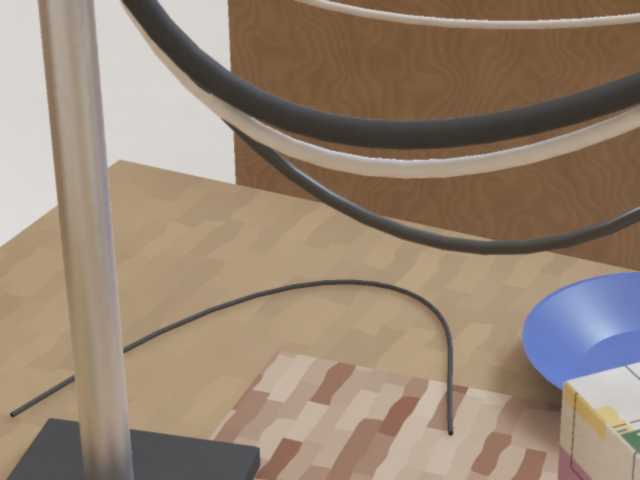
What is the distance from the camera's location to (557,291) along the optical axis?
3.323ft

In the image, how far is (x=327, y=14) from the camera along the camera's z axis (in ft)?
4.33

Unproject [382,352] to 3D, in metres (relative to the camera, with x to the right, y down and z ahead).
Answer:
(0.036, 0.065, 1.003)

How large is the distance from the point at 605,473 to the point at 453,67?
2.216 feet

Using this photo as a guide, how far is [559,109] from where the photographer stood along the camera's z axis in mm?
696

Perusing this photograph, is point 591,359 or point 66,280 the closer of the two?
point 66,280

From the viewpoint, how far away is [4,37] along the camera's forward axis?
3229mm

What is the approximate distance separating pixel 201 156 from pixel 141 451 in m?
1.89

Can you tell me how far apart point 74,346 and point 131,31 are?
8.159 feet

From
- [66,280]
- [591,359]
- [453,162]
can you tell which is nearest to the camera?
[453,162]

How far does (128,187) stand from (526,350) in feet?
1.16

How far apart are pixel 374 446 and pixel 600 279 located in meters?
0.19

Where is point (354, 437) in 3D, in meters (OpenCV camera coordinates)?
(0.018, 0.105, 0.928)

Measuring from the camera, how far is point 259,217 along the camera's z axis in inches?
45.38

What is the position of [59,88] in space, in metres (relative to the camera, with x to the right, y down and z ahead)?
(-0.111, -0.064, 0.743)

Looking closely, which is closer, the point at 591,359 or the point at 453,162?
the point at 453,162

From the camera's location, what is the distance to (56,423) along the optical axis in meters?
0.92

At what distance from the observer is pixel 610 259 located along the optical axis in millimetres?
1299

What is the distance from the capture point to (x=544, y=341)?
3.207ft

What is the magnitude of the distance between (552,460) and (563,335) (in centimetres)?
10.6

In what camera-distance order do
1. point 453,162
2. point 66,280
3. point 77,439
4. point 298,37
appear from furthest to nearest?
1. point 298,37
2. point 77,439
3. point 66,280
4. point 453,162

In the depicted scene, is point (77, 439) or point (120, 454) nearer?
point (120, 454)

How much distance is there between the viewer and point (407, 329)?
40.35 inches
